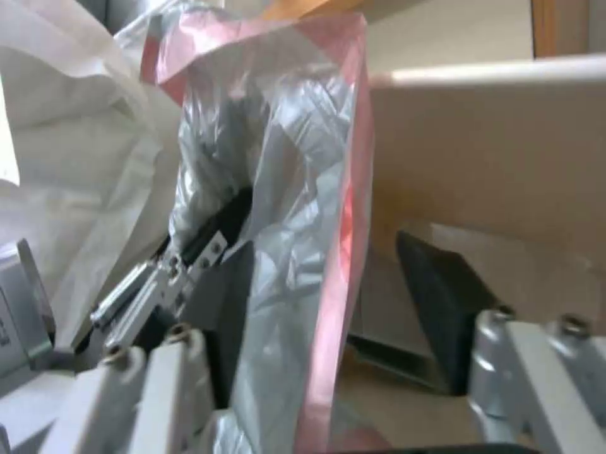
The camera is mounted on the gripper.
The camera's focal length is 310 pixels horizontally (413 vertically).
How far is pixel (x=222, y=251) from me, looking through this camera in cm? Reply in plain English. Looks like 18.7 centimeters.
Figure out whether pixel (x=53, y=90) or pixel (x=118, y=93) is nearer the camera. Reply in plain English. It's pixel (x=53, y=90).
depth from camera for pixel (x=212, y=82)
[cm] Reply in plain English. It's about 16.0 centimeters away.
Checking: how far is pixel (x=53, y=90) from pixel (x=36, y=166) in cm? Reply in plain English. 6.3 centimeters
